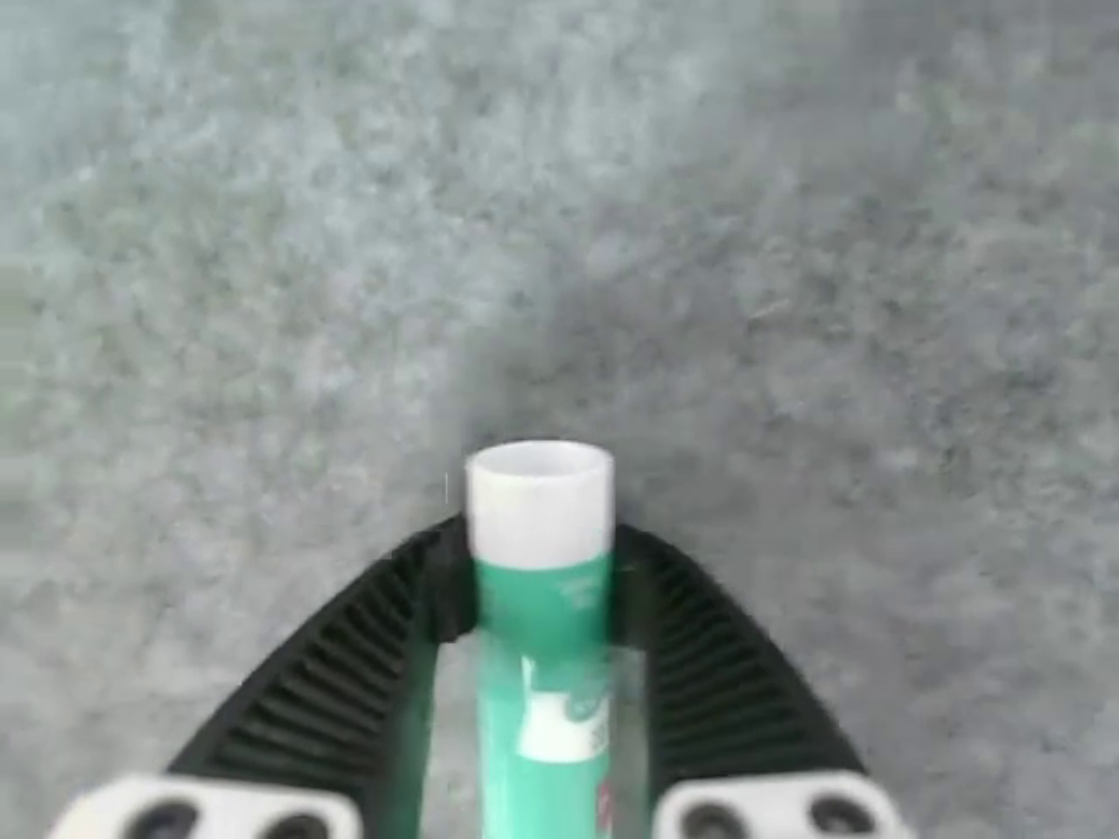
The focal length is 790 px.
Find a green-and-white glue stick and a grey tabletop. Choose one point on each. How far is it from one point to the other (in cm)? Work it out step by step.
Green-and-white glue stick: pixel (539, 499), depth ≈ 10.4 cm
Grey tabletop: pixel (263, 210), depth ≈ 11.4 cm
Difference in the image plane ≈ 5.7 cm
Depth difference = 11.4 − 10.4 = 1.0 cm
Straight-line distance = √(difference in the image plane² + depth difference²) = √(5.7² + 1.0²) = 5.8 cm
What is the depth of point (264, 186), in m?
0.113
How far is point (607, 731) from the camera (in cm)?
11.7
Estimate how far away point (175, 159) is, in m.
0.112
